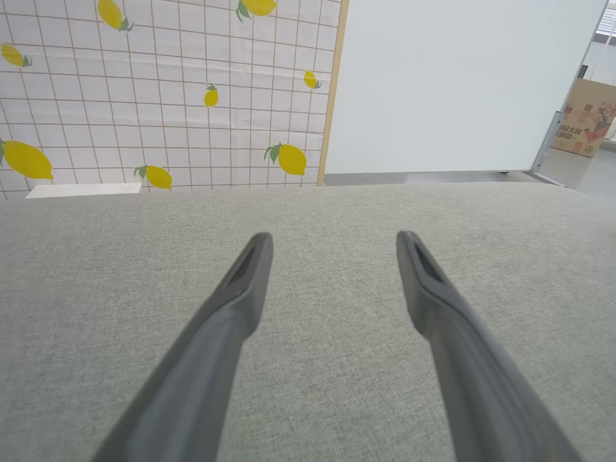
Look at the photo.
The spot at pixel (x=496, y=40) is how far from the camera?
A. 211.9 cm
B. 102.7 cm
B.
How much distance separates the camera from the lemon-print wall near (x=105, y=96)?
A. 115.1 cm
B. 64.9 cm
B.
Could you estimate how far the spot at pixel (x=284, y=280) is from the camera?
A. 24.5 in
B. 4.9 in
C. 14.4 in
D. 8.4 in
D.
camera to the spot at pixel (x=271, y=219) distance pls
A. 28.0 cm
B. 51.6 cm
A.
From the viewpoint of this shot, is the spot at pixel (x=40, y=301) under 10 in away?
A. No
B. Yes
B.
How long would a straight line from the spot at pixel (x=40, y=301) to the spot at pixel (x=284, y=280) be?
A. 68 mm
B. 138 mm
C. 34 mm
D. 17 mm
B.
